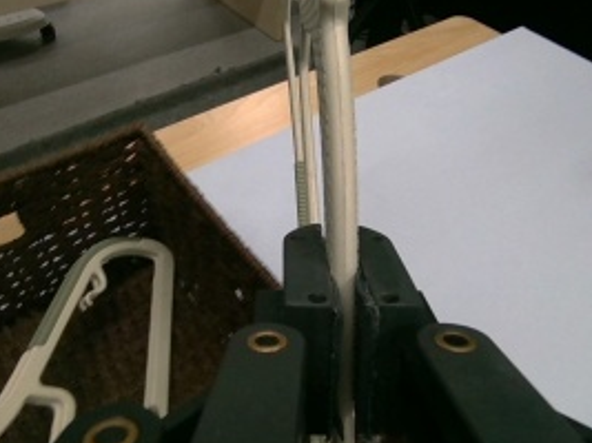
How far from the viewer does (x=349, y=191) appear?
0.089 metres

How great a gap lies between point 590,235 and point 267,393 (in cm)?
47.8

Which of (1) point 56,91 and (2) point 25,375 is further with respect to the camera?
(1) point 56,91

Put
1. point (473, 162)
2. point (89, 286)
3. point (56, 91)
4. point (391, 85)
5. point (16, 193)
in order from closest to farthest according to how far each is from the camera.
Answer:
point (16, 193) < point (89, 286) < point (473, 162) < point (391, 85) < point (56, 91)

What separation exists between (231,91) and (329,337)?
5.346 feet

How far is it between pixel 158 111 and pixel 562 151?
1259 millimetres

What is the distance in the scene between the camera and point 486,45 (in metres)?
0.682

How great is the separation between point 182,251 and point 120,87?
1385mm

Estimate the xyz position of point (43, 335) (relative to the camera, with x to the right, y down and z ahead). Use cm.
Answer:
(-15.0, 6.8, 27.8)

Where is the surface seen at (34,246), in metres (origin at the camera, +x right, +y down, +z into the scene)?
(-0.177, 0.017, 0.319)

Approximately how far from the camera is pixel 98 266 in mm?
332

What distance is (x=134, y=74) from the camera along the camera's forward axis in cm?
161.3

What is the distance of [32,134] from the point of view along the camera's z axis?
1.371 metres

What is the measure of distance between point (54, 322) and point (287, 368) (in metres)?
0.268

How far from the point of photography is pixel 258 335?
0.073 metres

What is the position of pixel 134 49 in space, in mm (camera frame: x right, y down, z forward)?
(-577, -610, 1709)

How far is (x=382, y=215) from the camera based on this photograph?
0.448m

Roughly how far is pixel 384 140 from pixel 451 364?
473mm

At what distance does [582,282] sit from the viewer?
413 mm

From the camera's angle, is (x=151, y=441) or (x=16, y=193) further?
(x=16, y=193)

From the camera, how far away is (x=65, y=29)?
176.3cm

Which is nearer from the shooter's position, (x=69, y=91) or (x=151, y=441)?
(x=151, y=441)

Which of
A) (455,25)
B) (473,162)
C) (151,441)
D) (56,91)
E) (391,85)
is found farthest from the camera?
(56,91)
